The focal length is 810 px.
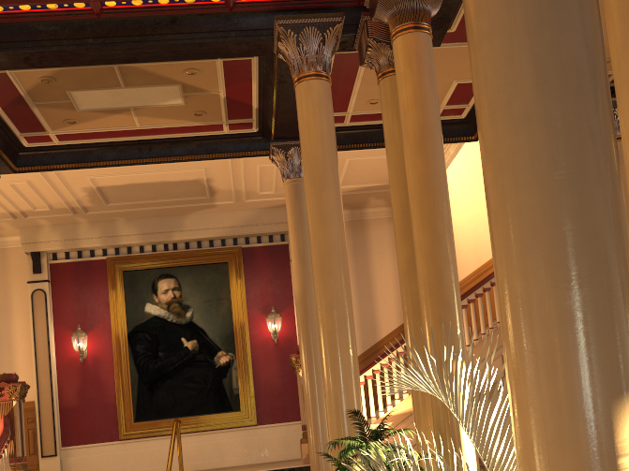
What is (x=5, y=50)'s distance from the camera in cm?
825

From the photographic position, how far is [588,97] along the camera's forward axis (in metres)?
2.06

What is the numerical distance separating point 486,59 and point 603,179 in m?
0.44

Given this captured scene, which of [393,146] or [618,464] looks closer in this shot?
[618,464]

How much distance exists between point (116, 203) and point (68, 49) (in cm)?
644

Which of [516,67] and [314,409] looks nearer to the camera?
[516,67]

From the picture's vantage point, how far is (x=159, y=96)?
10.3m

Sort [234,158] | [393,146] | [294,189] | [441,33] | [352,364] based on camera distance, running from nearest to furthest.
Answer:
1. [352,364]
2. [393,146]
3. [441,33]
4. [294,189]
5. [234,158]

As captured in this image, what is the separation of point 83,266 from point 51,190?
8.10 ft

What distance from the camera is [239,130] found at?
37.9ft

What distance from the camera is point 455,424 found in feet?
21.5

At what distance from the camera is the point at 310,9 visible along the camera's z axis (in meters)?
8.49

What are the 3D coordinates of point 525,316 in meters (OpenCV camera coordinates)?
(0.53, 0.20, 1.99)

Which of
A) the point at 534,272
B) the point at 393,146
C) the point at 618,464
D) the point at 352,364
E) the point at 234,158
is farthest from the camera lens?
the point at 234,158

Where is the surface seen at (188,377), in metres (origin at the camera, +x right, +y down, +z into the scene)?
(-2.32, 2.68, 15.26)

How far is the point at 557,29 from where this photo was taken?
209 centimetres

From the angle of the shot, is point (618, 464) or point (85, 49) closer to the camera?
point (618, 464)

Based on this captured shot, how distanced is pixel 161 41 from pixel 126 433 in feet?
28.6

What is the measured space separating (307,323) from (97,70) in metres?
3.96

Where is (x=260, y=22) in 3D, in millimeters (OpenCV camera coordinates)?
(-549, -2059, 8455)

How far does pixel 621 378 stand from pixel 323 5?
7.08m

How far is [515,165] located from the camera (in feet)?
6.76

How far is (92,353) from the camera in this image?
602 inches
